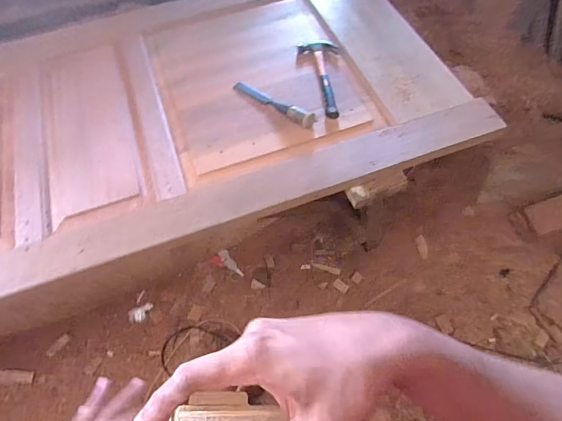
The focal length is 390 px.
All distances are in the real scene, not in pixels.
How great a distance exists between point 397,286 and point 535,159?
0.793m

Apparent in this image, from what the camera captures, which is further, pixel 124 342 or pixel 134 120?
pixel 124 342

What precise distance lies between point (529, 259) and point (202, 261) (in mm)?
1360

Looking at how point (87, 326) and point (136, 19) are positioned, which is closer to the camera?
point (136, 19)

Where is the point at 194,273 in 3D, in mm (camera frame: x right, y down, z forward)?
(-369, 268, 1673)

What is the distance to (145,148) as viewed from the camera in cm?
97.3

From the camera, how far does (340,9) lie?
123.5 cm

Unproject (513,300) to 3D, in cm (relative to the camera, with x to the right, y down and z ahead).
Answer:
(92.4, 35.9, 156.3)

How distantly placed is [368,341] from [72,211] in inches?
33.20

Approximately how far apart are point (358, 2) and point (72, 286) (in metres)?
1.483

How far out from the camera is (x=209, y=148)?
958mm

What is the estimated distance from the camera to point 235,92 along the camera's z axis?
1.065 metres

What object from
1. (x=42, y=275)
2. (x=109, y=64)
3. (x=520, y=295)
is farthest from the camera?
(x=520, y=295)

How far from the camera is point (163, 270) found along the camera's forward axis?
1654 millimetres

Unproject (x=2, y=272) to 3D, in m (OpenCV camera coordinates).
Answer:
(-0.580, 0.129, 0.819)

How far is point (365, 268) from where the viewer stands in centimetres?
166.3

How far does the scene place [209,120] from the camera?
101.3 cm

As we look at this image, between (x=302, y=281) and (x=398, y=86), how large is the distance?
918 mm

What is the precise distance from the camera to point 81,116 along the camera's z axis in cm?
105.7

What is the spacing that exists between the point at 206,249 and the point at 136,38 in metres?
0.847

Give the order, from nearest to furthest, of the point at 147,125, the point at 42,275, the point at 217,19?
1. the point at 42,275
2. the point at 147,125
3. the point at 217,19

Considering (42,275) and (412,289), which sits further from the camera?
(412,289)

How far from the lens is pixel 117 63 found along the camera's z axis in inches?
46.75
